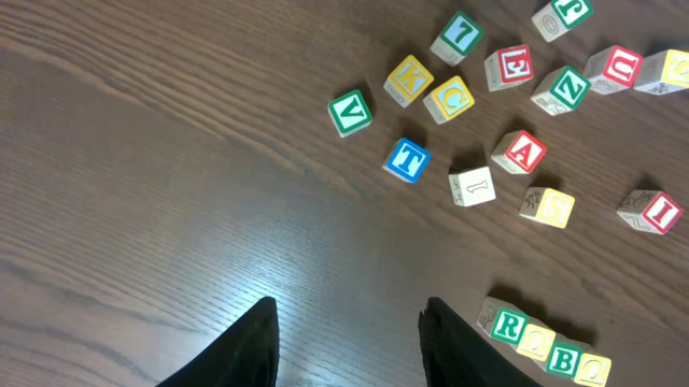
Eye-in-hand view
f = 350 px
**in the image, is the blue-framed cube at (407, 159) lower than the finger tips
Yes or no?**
no

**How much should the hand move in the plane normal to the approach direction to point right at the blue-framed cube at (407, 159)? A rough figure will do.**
5 centimetres to the right, 4 centimetres down

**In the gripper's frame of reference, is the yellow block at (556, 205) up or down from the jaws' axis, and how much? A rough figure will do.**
8 centimetres down

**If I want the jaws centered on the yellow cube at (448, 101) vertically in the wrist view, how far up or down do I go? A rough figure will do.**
1 centimetre up

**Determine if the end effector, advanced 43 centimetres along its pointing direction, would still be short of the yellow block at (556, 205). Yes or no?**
no

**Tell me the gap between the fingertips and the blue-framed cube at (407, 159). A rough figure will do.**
23 centimetres

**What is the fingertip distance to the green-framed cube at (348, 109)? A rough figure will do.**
23 centimetres

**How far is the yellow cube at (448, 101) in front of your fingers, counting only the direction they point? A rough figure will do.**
24 centimetres

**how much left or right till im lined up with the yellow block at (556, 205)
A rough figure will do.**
19 centimetres to the right

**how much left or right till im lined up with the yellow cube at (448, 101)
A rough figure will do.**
9 centimetres to the right

